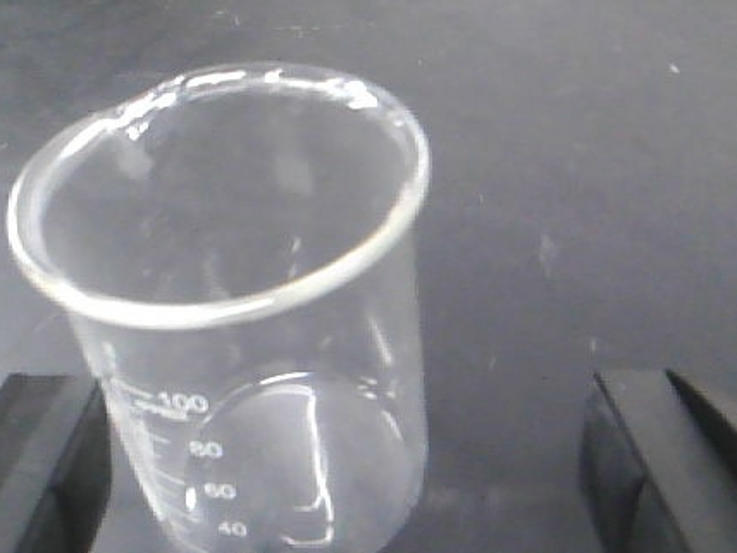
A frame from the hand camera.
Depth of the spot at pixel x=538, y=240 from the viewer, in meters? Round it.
0.21 meters
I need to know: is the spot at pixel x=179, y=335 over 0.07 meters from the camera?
yes
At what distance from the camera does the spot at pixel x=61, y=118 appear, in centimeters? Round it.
26 centimeters
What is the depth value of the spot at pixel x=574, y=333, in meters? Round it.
0.19 meters
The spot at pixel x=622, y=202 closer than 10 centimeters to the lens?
no
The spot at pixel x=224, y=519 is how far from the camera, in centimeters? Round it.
14 centimeters
